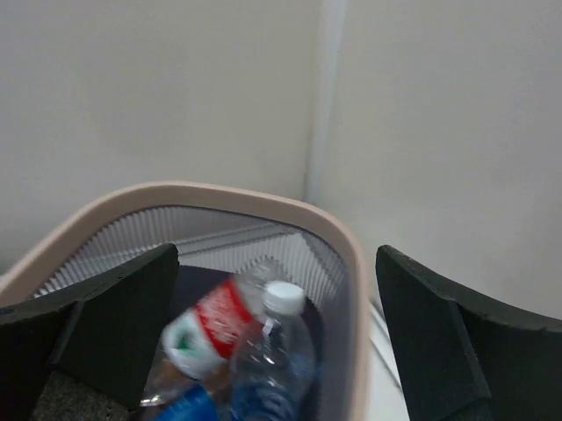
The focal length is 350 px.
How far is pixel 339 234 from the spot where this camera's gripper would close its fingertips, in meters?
0.15

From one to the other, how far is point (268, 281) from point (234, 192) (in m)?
0.09

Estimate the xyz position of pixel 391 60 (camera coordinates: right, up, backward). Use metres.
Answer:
(0.139, 0.200, -0.465)

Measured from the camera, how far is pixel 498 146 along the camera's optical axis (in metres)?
0.34

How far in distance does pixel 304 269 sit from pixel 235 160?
397 millimetres

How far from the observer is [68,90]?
50.0cm

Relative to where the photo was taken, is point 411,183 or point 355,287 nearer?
point 355,287

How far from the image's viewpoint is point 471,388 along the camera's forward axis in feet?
0.23

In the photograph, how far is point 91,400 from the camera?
8.6 centimetres

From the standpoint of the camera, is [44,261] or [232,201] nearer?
[44,261]

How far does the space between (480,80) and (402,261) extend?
0.31 meters

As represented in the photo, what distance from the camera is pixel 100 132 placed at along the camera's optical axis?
55.2 centimetres

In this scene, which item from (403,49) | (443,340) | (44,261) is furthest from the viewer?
(403,49)

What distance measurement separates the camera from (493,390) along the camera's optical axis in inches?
2.53

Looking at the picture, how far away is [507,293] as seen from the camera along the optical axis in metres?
0.35

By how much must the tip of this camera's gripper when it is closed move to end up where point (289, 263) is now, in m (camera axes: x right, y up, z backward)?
(0.006, -0.037, -0.199)

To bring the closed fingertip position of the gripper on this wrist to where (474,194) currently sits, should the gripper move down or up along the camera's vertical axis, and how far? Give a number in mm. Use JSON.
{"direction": "up", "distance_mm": 34}

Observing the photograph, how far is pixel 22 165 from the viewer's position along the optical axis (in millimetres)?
539

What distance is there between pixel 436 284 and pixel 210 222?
0.906 feet

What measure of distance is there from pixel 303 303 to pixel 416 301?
18.3cm

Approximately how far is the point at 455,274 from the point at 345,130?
31.1 centimetres

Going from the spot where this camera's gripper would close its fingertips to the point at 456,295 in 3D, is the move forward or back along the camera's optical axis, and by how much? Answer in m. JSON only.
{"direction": "back", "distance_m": 0.060}

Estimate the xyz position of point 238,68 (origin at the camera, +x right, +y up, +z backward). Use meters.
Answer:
(-0.084, 0.233, -0.574)

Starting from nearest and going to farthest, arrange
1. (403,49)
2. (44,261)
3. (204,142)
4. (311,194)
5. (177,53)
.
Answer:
(44,261) → (403,49) → (177,53) → (204,142) → (311,194)

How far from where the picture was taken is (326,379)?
0.29 m

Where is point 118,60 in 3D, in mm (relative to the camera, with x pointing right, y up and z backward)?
(-249, 217, -500)

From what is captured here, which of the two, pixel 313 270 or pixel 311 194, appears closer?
pixel 313 270
